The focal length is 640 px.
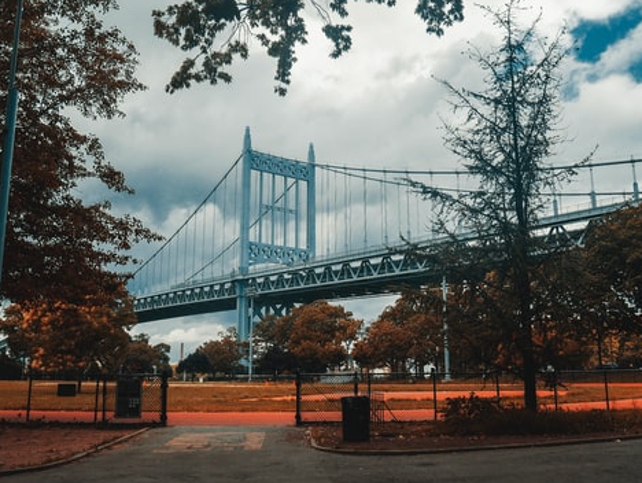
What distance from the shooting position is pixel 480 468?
32.9ft

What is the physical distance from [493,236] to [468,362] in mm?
3086

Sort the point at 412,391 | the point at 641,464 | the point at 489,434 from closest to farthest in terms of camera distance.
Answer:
the point at 641,464
the point at 489,434
the point at 412,391

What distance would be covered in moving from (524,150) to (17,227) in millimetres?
13189

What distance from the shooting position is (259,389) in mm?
49569

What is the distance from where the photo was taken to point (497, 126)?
622 inches

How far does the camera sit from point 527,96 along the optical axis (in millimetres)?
15836

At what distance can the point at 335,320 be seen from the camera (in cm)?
7980

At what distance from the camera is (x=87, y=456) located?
498 inches

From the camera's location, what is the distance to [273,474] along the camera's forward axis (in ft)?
33.3

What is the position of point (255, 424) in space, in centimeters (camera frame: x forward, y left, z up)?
(1876, 188, -533)

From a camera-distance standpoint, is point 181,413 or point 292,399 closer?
point 181,413

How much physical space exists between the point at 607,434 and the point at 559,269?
3.74 m

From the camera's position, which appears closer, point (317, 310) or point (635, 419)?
point (635, 419)

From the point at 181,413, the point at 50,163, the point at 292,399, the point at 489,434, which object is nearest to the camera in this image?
the point at 489,434

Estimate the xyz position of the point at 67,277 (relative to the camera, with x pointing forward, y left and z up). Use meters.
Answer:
(17.84, 6.88, -0.99)

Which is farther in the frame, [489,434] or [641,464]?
[489,434]

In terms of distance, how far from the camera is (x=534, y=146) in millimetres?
15641

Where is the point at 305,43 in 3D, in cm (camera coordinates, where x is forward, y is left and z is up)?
(1113, 26, 341)

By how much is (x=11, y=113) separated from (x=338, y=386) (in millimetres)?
37176

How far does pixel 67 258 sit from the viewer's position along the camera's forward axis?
58.4 ft

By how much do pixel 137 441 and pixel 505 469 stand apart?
8.93 meters

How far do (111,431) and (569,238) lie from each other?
500 inches
